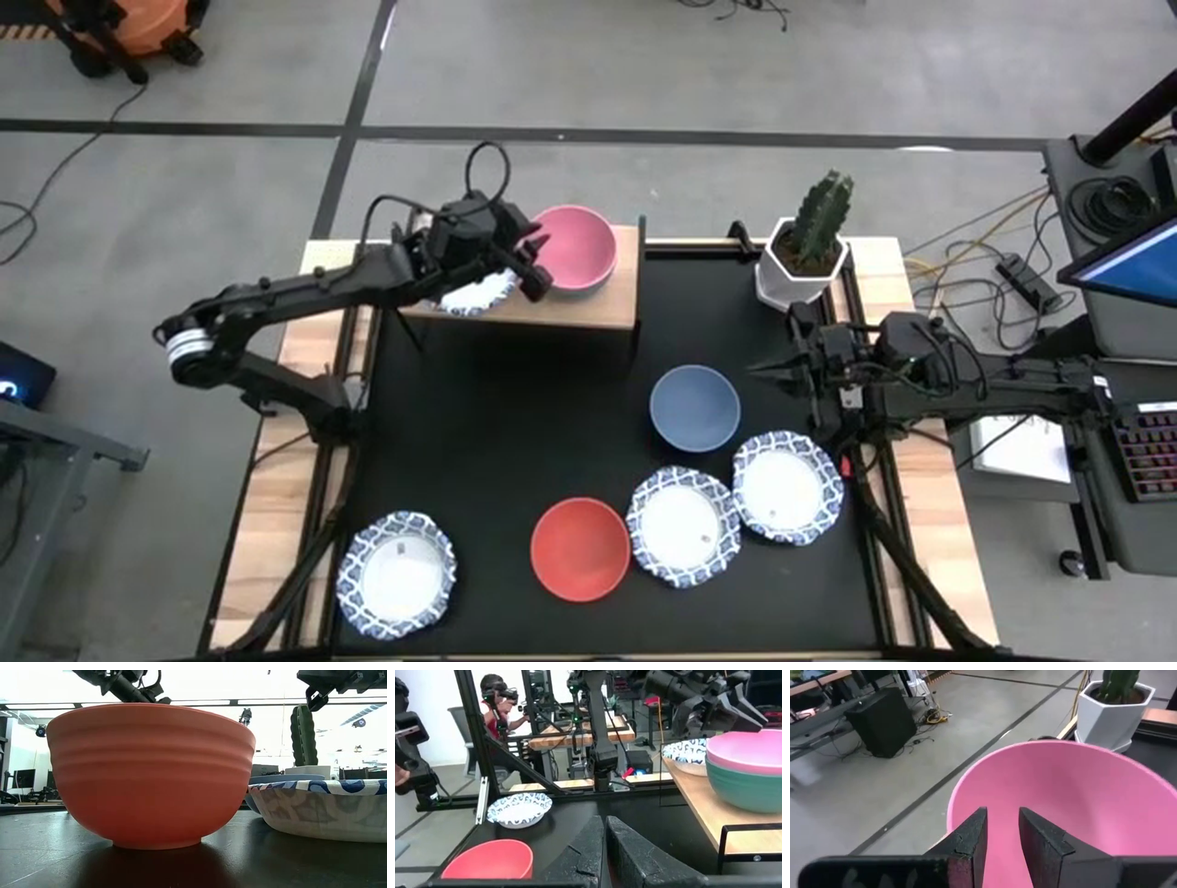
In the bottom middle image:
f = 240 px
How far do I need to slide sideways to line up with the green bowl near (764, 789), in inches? Approximately 7.9 in right.
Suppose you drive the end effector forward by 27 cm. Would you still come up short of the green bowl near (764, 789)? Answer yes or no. no
